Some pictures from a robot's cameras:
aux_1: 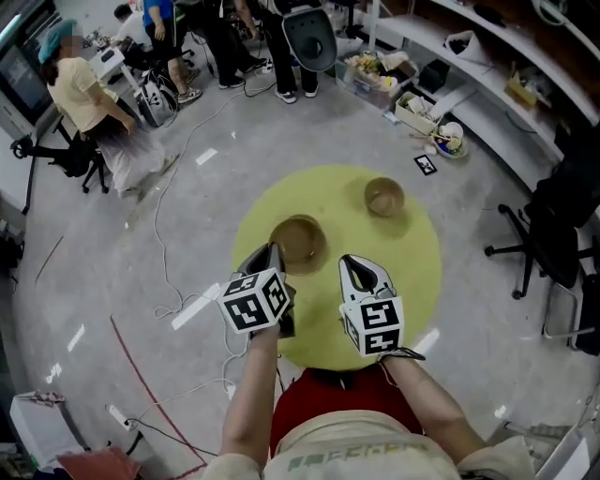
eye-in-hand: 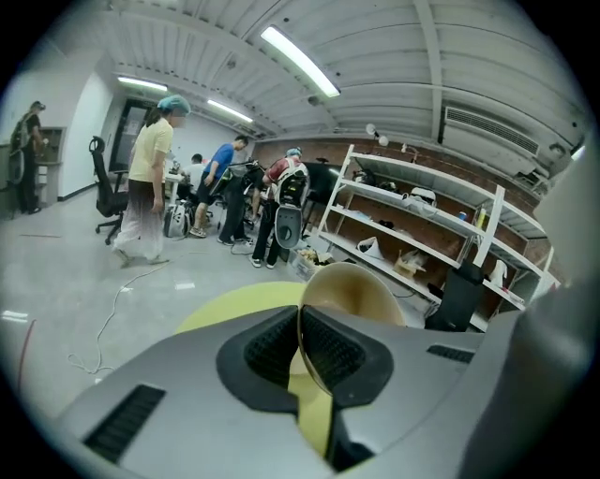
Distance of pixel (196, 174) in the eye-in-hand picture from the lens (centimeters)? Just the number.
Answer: 223
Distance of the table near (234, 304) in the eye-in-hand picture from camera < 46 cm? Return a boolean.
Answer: true
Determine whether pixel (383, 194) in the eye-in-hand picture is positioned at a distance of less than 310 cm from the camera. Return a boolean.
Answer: true
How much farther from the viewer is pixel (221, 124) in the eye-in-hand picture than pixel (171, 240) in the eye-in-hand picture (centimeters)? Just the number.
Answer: 240
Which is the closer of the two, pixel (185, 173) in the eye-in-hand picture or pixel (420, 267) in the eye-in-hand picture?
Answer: pixel (420, 267) in the eye-in-hand picture
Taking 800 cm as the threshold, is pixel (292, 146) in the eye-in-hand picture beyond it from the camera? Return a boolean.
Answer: false
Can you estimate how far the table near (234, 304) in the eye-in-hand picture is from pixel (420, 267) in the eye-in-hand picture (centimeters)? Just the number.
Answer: 193
